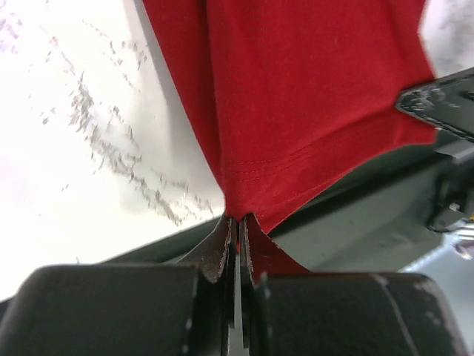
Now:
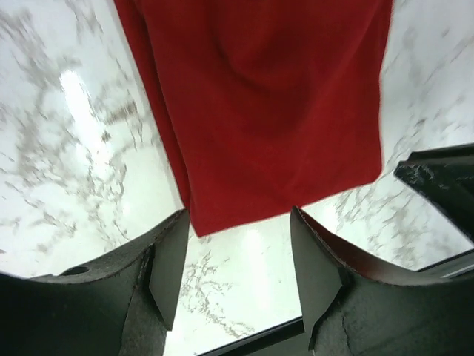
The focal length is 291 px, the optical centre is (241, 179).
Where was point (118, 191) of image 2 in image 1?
out of view
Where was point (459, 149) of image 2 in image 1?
moved
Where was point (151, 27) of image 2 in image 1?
out of view
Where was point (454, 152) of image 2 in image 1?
moved
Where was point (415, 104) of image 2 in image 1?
out of view
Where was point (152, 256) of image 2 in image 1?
on the gripper
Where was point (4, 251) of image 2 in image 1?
out of view
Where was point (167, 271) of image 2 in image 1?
on the gripper
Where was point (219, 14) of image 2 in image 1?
out of view
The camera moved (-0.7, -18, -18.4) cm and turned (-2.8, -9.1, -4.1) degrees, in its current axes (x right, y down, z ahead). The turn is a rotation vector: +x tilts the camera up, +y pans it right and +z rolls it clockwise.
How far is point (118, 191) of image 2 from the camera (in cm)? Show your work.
In image 1: out of view, so can't triangulate
Estimated depth ≈ 23.2 cm
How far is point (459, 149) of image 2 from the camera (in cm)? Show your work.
In image 1: it moved, so can't triangulate
Estimated depth ≈ 19.5 cm
